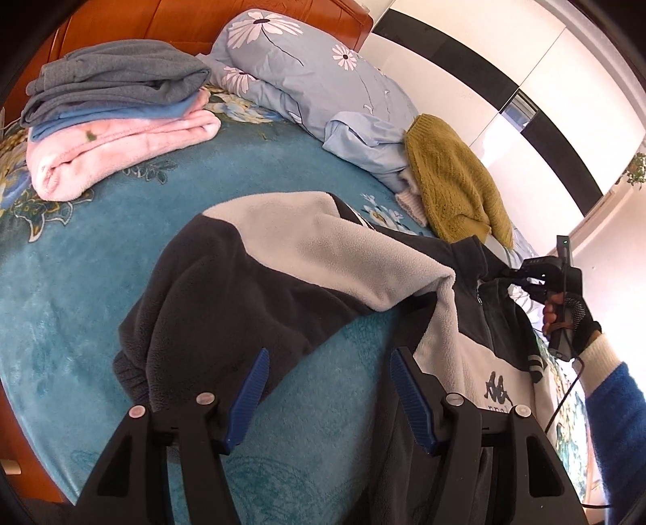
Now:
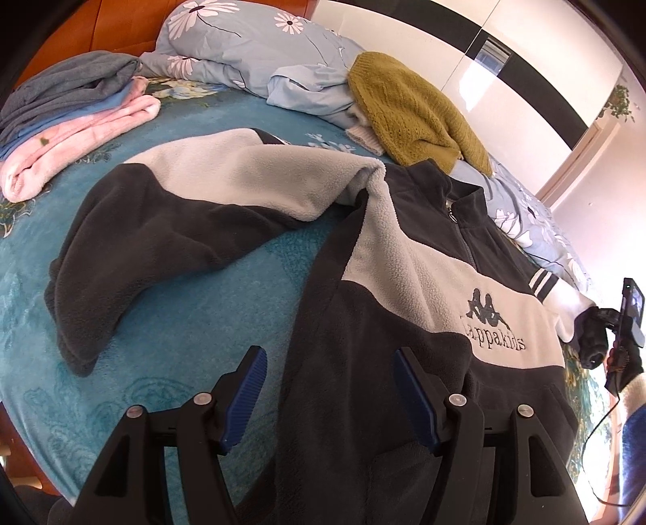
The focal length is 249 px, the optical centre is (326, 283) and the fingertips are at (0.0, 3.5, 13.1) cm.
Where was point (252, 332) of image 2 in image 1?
[337, 416]
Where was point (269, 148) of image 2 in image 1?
[353, 229]
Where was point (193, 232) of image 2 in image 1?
[279, 310]
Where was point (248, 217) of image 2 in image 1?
[333, 304]
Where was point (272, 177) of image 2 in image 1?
[353, 262]
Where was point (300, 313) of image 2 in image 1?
[375, 401]
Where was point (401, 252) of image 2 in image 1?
[457, 356]
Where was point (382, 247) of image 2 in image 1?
[443, 350]
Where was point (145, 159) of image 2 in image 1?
[231, 216]
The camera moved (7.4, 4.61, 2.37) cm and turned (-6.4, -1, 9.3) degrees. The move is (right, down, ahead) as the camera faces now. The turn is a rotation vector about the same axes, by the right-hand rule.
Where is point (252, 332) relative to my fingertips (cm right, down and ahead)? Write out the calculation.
Match in image 1: (337, 416)
Lens distortion: large, but it mostly cancels out here
Without the rotation = (337, 416) rotated by (6.4, 1, -9.3) degrees = (359, 379)
Disparity in x = 359 - 252 = 107 px
Pixels from centre = 359 - 326 = 33 px
Depth = (focal length * move right - pixels from centre * move ahead) / disparity = (249 * 7.4 - 33 * 2.37) / 107 = (1842.6 - 78.21) / 107 = 1764.39 / 107 = 16.5 cm
Right of the camera: about -5.1 cm
Down from the camera: about 3.4 cm
Offset = (right, down, depth) - fingertips = (-5.1, 3.4, 16.5) - (0.0, 3.5, 13.1) = (-5.1, -0.1, 3.4) cm
Between the fingers? no
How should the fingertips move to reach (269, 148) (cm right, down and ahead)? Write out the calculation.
Match in image 1: (353, 229)
Lens distortion: too large to triangulate
Estimated depth: about 21.2 cm
Right of the camera: about -5.6 cm
Down from the camera: about -13.1 cm
Offset = (right, down, depth) - fingertips = (-5.6, -13.1, 21.2) - (0.0, 3.5, 13.1) = (-5.6, -16.6, 8.1) cm
Between the fingers? no
